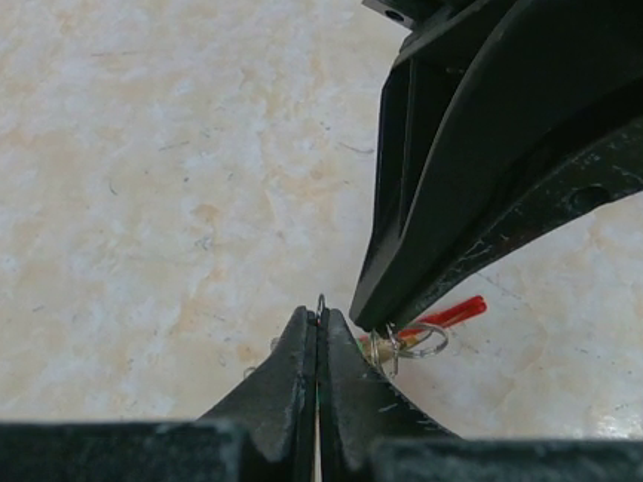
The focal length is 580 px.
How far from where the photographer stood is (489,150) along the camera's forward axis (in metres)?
0.120

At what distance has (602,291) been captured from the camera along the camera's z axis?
1.032 feet

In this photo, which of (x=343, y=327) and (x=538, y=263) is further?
(x=538, y=263)

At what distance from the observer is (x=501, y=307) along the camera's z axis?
32.0cm

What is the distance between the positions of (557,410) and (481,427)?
3.8 cm

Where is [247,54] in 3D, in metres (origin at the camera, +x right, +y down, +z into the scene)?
(-0.063, -0.158, 0.491)

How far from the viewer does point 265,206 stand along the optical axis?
39.2 cm

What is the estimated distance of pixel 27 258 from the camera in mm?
405

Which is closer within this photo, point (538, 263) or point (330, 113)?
point (538, 263)

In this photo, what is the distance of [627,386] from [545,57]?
24.4 cm

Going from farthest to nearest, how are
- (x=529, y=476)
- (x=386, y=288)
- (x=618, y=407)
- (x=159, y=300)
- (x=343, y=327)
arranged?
(x=159, y=300), (x=618, y=407), (x=386, y=288), (x=343, y=327), (x=529, y=476)

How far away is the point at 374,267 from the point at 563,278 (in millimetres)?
195

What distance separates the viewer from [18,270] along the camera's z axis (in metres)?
0.401

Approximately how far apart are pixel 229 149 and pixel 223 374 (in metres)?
0.177

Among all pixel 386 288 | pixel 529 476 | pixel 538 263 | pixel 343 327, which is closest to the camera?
pixel 529 476

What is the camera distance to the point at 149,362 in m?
0.341

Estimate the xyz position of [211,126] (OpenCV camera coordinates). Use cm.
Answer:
(-8.5, -8.8, 44.8)

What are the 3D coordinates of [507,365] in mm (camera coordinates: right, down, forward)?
(97, 65, 301)

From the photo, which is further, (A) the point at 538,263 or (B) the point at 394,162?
(A) the point at 538,263

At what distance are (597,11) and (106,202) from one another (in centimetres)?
39.2

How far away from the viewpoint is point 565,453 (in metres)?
0.033

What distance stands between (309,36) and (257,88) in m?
0.069

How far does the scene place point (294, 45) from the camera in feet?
1.593
